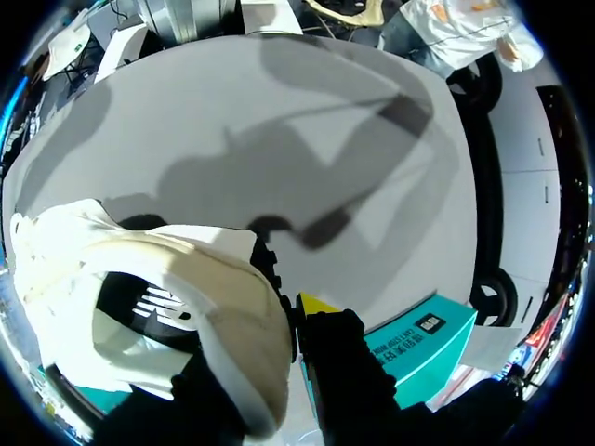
How far from the camera would you say the spot at 259,170 is?
=> about 10.3 inches
How far from the camera would you say the spot at 284,175 is?
=> about 10.6 inches
How far is the spot at 127,191 from the spot at 429,112?
=> about 25.5 inches
Judge whether the spot at 216,72 lies more than 20 inches away from the camera. (yes/no)
=> no
